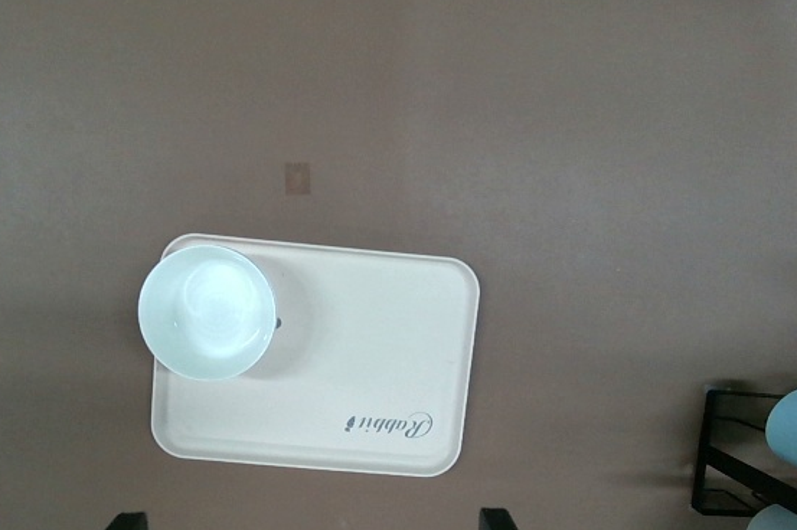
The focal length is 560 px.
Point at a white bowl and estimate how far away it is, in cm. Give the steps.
Pixel: (208, 310)
Endpoints: (139, 312), (275, 312)
Apparent size = 275 - 139 = 136 px
Physical size ~ 11.8 cm
Distance from the camera = focal length * physical size / apparent size = 560 * 11.8 / 136 = 48.6 cm
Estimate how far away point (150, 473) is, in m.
0.562
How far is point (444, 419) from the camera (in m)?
0.565
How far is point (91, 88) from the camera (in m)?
0.519
